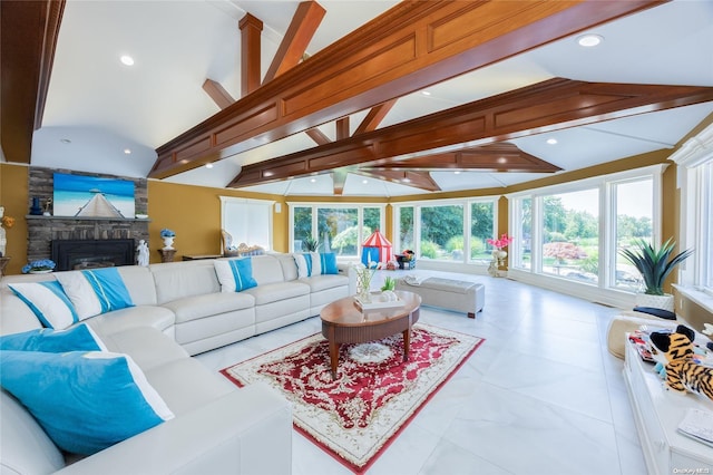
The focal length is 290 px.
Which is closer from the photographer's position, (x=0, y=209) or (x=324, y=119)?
(x=324, y=119)

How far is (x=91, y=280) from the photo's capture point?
2779 mm

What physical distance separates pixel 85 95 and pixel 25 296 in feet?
9.77

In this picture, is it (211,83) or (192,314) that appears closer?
(192,314)

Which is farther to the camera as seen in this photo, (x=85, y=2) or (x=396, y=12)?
(x=85, y=2)

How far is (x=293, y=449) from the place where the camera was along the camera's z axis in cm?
177

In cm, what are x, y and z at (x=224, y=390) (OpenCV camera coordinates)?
(-71, 83, 158)

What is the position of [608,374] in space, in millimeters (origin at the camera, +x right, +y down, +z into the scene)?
(2240, 1211, 2590)

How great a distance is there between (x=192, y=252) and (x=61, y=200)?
2.39m

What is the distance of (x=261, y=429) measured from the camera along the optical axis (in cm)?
105

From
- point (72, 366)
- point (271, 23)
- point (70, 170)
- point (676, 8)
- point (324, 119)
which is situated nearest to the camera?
point (72, 366)

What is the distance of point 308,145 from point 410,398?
16.9 ft

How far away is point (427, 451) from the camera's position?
68.6 inches

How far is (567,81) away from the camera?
2.54 m

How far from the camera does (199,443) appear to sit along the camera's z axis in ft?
3.03

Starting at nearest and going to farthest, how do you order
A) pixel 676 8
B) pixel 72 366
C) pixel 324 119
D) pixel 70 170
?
pixel 72 366, pixel 676 8, pixel 324 119, pixel 70 170

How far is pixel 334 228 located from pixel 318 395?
7.27 metres

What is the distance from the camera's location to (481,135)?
9.86 feet

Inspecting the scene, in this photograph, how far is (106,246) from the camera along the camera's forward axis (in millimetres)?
5441

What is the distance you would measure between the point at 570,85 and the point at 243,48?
3.11m

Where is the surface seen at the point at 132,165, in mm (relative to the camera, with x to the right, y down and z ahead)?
(-4274, -1368, 5555)

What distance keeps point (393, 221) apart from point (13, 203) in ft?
27.0

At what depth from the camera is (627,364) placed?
8.10 feet
